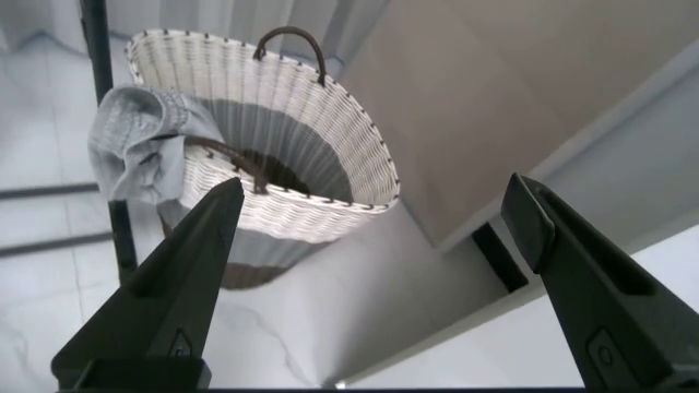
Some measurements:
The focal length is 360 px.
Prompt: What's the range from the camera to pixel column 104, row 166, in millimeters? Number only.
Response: 533

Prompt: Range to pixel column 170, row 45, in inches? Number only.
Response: 25.9

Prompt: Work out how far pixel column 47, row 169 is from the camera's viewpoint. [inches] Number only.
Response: 33.1

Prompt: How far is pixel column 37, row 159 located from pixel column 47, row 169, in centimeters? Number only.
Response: 3.6

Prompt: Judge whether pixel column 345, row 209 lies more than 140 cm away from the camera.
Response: No

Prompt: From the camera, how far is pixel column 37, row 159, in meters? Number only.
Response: 0.843

